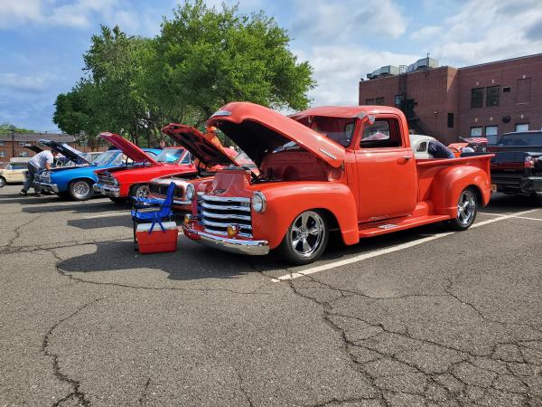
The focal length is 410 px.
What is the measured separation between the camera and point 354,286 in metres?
4.49

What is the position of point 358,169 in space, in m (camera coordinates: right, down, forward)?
(1.19, -0.46, 5.66)

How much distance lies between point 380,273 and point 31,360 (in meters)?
3.62

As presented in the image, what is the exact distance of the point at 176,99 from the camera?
25297 millimetres

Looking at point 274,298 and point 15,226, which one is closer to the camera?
point 274,298

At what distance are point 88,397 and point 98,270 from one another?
9.55ft

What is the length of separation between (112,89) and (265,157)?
3283 cm

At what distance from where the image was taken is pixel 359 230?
19.1ft

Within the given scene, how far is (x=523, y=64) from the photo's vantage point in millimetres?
33344

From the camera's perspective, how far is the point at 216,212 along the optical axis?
532 cm

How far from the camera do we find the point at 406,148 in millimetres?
6254

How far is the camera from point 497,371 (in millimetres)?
2791

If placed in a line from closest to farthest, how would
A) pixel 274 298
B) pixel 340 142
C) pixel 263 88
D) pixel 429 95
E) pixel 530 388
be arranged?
pixel 530 388 → pixel 274 298 → pixel 340 142 → pixel 263 88 → pixel 429 95

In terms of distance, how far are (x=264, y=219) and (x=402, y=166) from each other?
2513mm

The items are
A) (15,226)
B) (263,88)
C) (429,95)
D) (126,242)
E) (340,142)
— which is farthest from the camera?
(429,95)

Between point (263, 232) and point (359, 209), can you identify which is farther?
point (359, 209)

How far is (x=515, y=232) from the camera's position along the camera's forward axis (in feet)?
23.4

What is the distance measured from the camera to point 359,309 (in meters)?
3.85

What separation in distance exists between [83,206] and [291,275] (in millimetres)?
8702

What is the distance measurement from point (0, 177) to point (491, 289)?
959 inches

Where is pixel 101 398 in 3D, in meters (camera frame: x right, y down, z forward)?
(-1.04, 1.19, 2.53)

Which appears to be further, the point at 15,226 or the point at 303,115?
the point at 15,226

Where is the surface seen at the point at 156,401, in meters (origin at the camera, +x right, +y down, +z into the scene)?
(-0.69, 1.19, 2.50)
